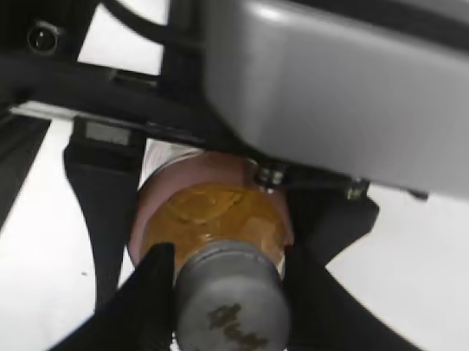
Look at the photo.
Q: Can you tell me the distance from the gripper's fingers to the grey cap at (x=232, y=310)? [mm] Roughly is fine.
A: 23
